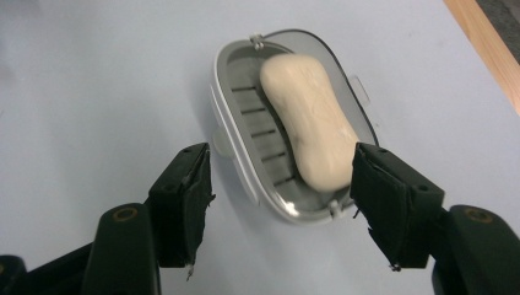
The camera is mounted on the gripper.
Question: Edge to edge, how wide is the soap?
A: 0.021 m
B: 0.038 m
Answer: B

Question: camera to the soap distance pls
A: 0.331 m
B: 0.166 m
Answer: B

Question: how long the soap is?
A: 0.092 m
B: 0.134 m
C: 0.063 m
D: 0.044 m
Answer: A

